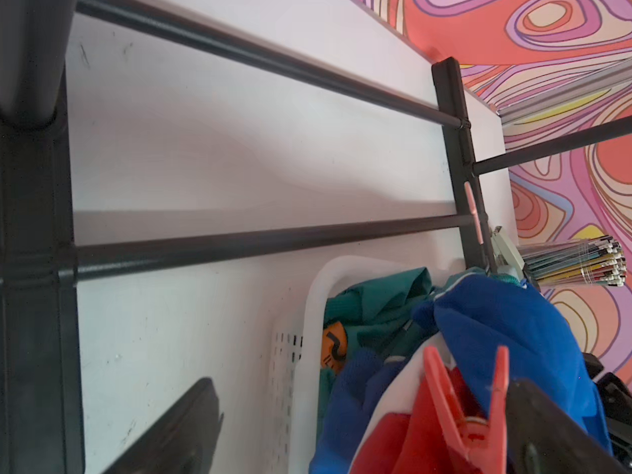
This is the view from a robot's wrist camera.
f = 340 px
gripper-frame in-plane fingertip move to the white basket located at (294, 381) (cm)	left by 4, down by 8
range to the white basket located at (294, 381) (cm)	19
